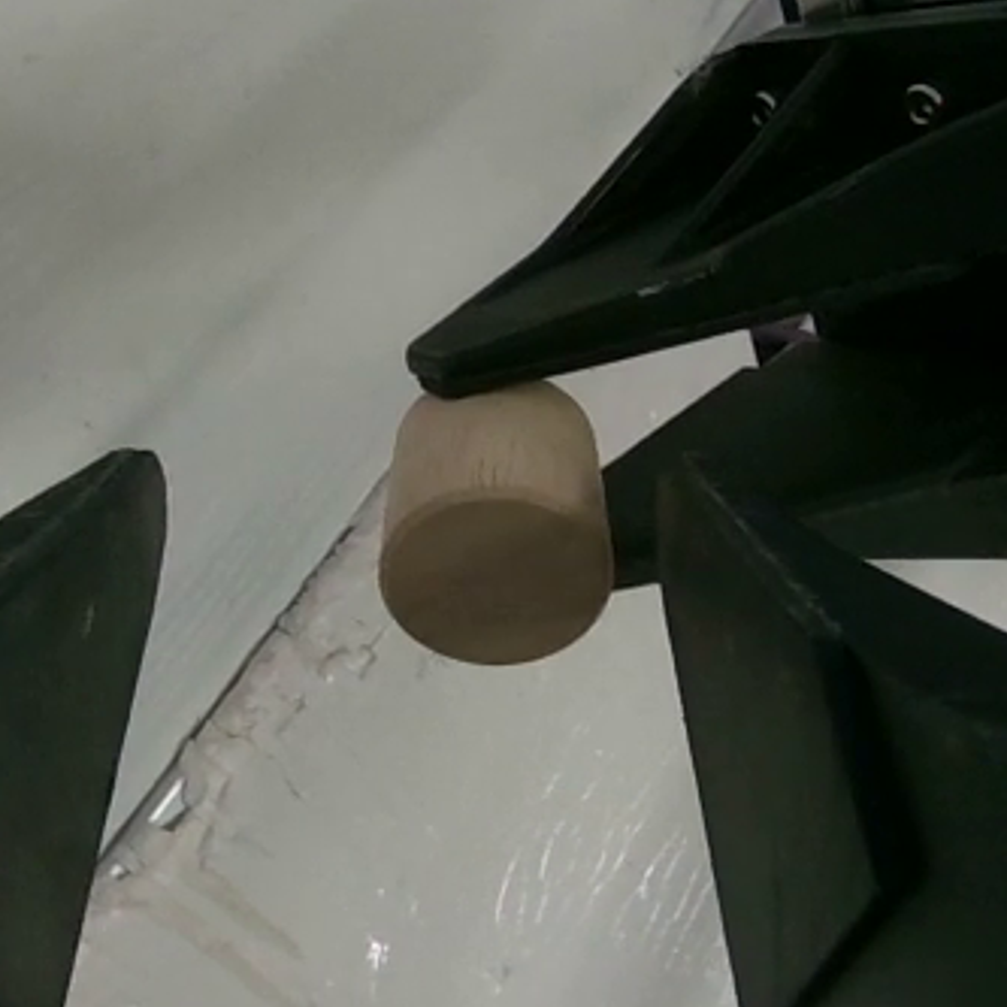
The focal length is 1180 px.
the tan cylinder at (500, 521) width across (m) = 0.030
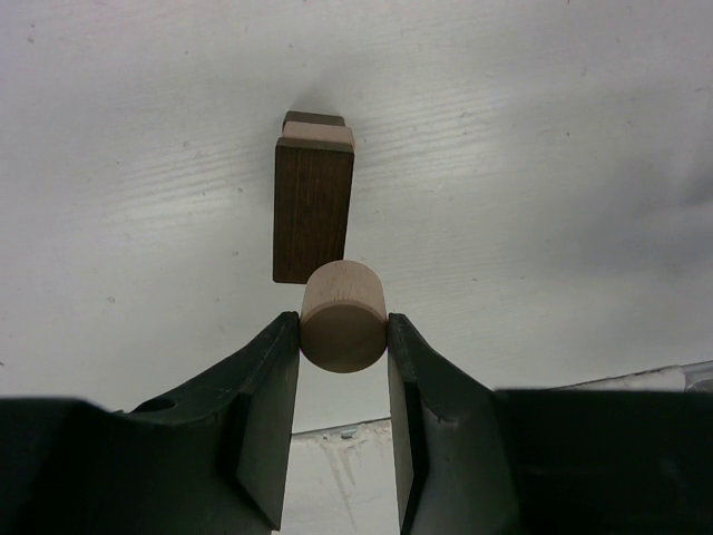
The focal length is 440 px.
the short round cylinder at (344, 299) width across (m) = 0.028
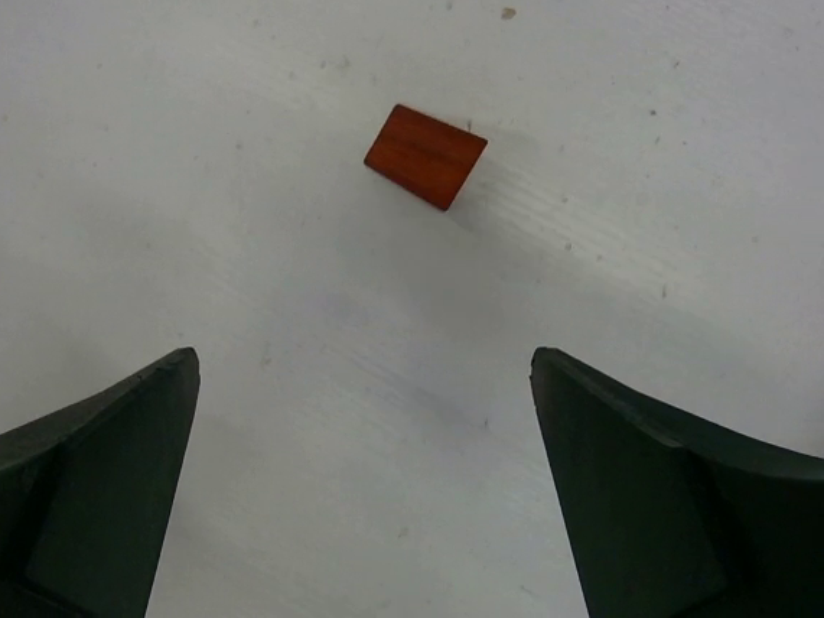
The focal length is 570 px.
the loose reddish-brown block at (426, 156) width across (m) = 0.040
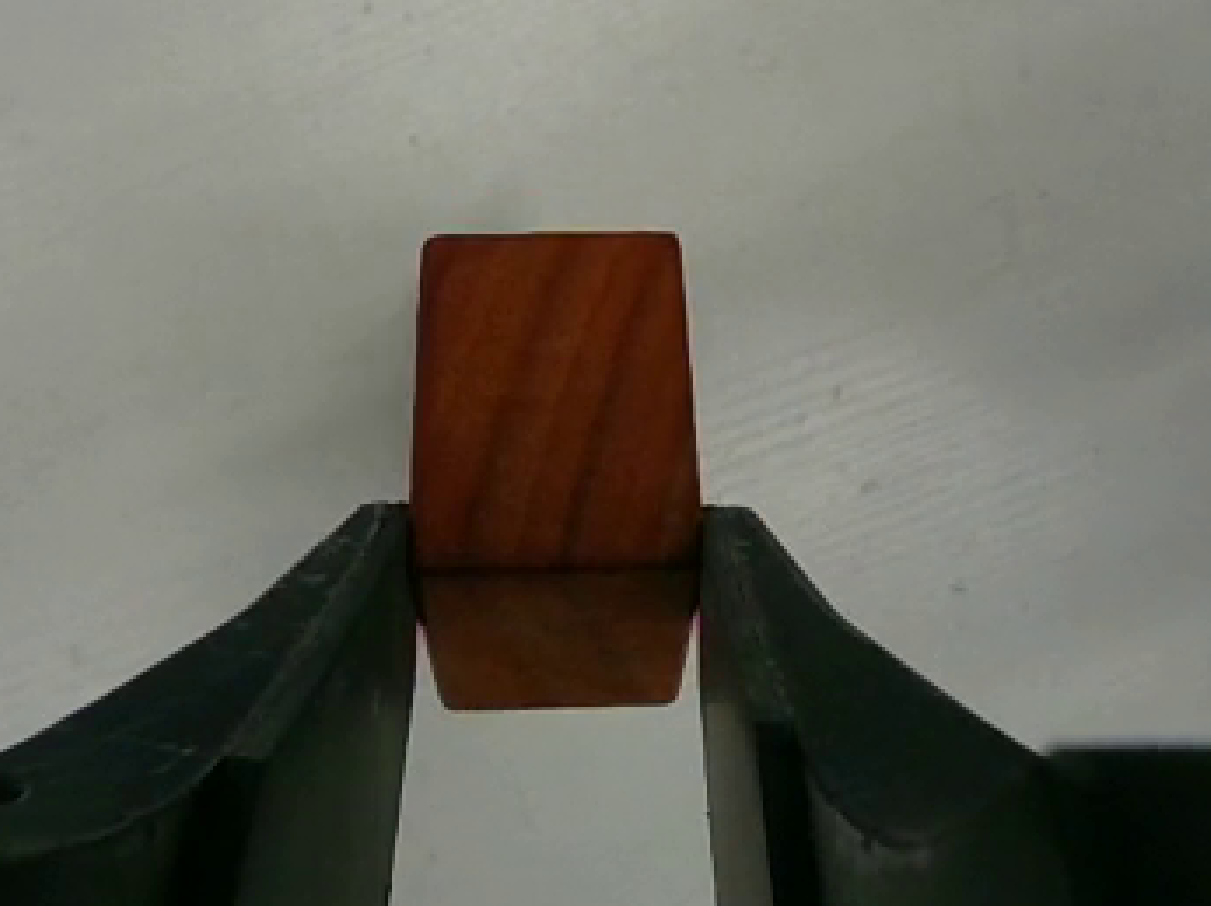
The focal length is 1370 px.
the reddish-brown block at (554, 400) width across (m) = 0.030
